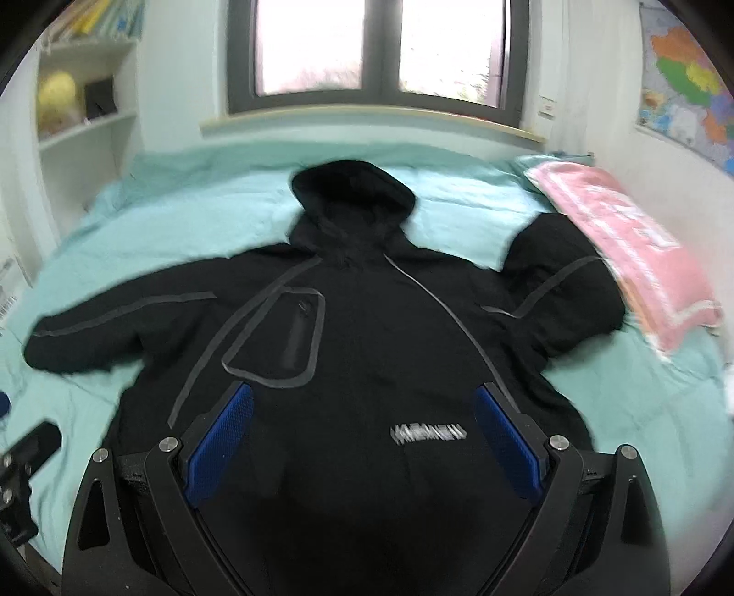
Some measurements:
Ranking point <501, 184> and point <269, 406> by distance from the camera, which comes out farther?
point <501, 184>

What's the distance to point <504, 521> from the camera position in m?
0.171 m

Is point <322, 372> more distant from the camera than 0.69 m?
no

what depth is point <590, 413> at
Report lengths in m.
0.266 m

